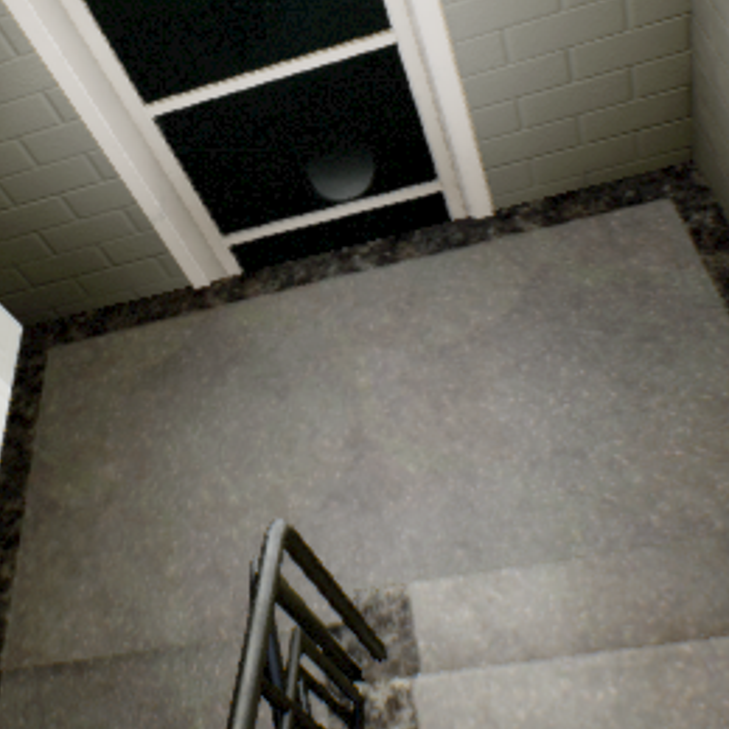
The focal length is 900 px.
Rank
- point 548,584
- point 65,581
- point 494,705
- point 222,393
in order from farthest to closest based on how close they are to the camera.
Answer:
point 222,393 → point 65,581 → point 548,584 → point 494,705

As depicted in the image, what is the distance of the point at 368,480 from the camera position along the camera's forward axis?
3.33 meters

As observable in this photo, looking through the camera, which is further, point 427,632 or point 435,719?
point 427,632

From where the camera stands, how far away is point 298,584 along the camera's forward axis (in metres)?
3.21

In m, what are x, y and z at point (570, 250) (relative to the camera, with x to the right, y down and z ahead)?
(0.77, -0.47, 3.61)

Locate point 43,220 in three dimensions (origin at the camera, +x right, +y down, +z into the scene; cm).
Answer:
(-133, -59, 352)

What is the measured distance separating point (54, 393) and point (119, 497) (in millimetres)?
639

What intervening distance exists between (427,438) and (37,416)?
168 centimetres

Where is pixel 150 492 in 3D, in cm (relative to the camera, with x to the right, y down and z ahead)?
(-84, 46, 352)

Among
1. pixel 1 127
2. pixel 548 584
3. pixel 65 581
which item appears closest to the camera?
pixel 548 584

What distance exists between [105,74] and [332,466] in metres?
1.66

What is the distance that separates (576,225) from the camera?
3.66 m

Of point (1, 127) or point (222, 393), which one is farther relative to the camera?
point (222, 393)

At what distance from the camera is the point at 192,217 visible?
384 centimetres

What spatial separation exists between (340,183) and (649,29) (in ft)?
4.43

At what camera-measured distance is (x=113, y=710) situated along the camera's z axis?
315cm

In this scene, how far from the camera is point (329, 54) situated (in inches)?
126

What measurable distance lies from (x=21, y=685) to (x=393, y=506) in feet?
4.69

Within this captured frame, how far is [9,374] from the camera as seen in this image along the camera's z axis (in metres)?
3.96

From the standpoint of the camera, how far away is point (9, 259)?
371 centimetres

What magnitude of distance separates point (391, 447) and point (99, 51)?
1.78m

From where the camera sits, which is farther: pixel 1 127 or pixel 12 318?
pixel 12 318

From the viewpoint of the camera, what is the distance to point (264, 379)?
3.65 metres
